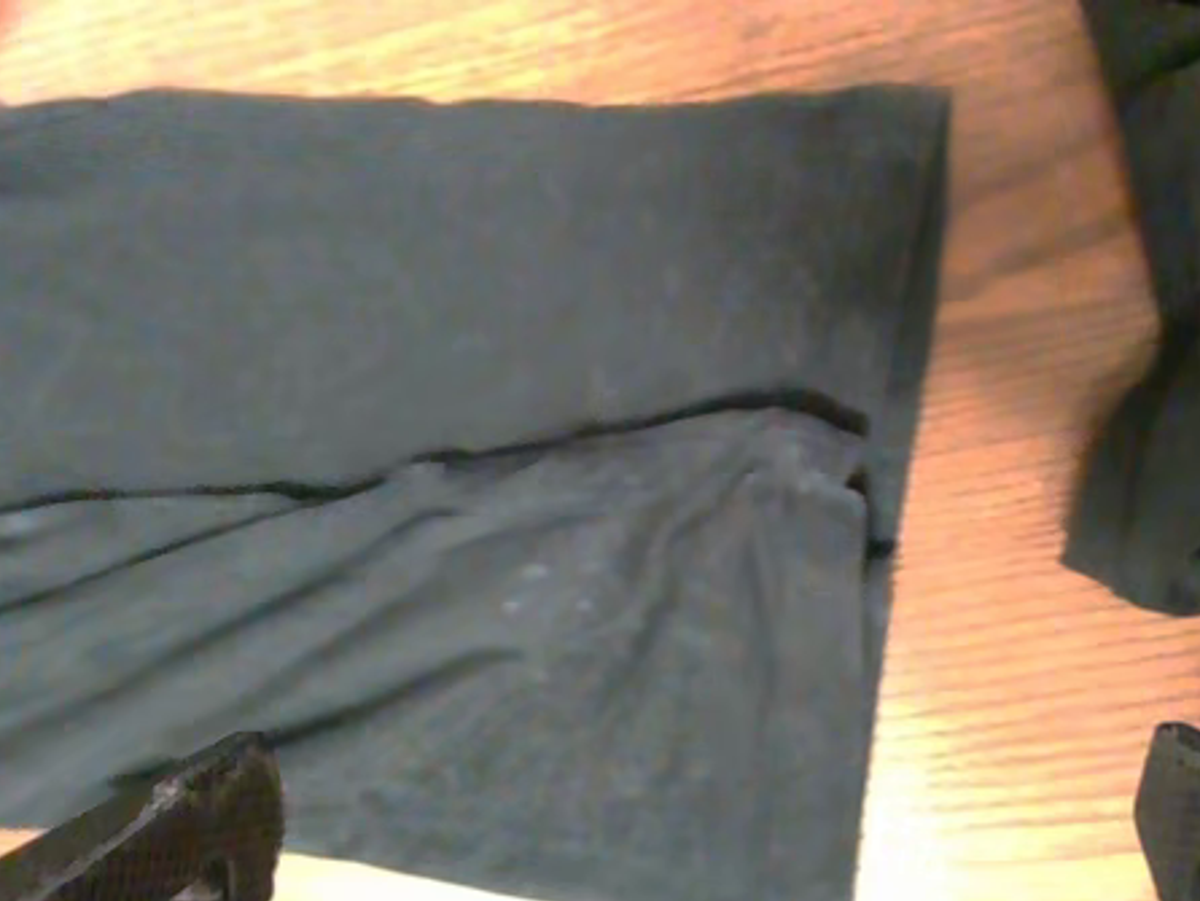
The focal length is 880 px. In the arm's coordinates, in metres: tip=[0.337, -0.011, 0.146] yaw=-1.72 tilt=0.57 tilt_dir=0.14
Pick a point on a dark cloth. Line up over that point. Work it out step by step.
Dark cloth: pixel (383, 404)
Spot straight below the gripper: (804, 664)
Error right in the picture ≈ -0.135 m
Error up in the picture ≈ 0.079 m
Picture right, in the arm's axes = (cos(yaw), sin(yaw)) = (cos(-1.72), sin(-1.72)) = (-0.149, -0.989)
Picture up, in the arm's axes = (-sin(yaw), cos(yaw)) = (0.989, -0.149)
Move = error right × picture right + error up × picture up = -0.135 × (-0.149, -0.989) + 0.079 × (0.989, -0.149) = (0.098, 0.122) m
Target = tip + move = (0.337, -0.011) + (0.098, 0.122) = (0.435, 0.111) m
Distance to move = √(0.098² + 0.122²) = 0.156 m
Lined up to begin with (within 0.02 m)? 0.156 ≥ 0.02, so no
